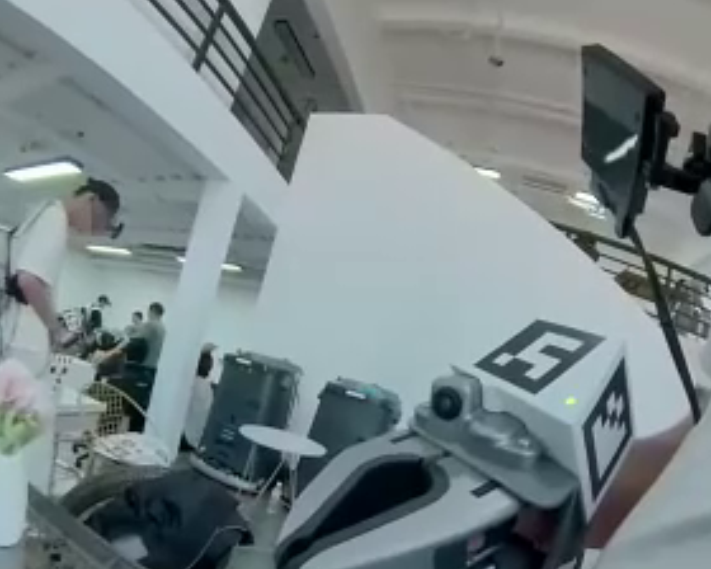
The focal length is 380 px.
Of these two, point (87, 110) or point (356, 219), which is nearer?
point (87, 110)

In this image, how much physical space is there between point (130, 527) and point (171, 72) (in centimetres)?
257.0

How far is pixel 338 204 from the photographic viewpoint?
3.886m

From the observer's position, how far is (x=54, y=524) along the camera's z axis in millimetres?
507

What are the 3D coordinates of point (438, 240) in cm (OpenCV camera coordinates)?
(72.3, -40.0, 359.8)

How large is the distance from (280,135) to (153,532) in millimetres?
3969

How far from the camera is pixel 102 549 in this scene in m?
0.489

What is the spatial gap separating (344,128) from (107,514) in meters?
4.074

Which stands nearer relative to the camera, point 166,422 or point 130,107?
point 130,107

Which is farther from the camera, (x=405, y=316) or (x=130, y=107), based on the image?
(x=405, y=316)

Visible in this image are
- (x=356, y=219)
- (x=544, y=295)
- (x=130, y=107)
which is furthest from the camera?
(x=356, y=219)

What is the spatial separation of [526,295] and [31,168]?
4583 mm

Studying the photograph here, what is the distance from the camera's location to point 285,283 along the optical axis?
3777mm

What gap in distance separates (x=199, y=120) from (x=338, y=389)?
2.125 m

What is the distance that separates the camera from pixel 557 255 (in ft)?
11.187

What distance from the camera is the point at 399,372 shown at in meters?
3.317

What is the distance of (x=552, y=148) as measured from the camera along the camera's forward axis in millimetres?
6942

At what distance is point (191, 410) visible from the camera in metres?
3.140

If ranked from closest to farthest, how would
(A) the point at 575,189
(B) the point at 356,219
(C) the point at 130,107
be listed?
(C) the point at 130,107 < (B) the point at 356,219 < (A) the point at 575,189

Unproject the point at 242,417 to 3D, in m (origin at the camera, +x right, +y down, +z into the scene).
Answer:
(-0.847, 0.994, 2.716)

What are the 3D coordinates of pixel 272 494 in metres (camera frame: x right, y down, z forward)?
(-0.606, 1.623, 2.647)

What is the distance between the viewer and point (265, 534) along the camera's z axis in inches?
77.47

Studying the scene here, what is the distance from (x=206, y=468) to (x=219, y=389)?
2.161 ft
